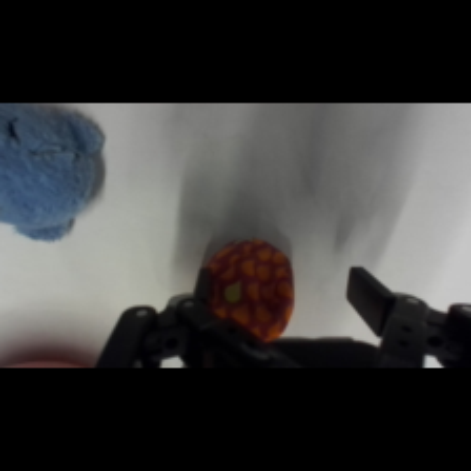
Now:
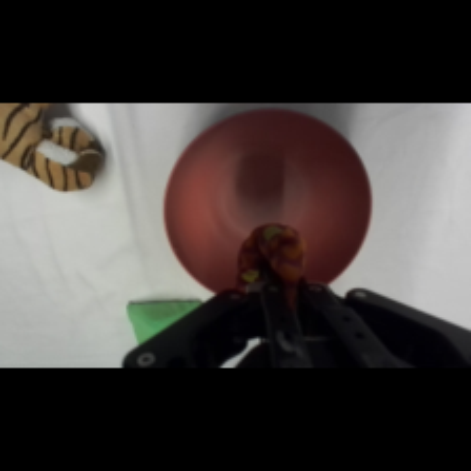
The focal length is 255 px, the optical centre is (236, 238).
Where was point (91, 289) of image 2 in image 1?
out of view
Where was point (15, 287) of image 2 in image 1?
out of view
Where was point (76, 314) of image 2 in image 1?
out of view
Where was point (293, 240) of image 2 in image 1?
moved
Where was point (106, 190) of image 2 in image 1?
out of view
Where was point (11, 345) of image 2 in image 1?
out of view
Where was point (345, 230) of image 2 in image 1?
out of view
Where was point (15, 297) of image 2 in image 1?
out of view
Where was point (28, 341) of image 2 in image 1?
out of view
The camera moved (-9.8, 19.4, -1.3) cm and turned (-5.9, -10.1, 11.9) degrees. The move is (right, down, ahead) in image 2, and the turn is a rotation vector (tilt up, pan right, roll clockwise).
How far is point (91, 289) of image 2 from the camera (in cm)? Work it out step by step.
In image 1: out of view, so can't triangulate
Depth: about 32.6 cm
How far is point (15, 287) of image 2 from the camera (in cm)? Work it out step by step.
In image 1: out of view, so can't triangulate
Depth: about 32.9 cm
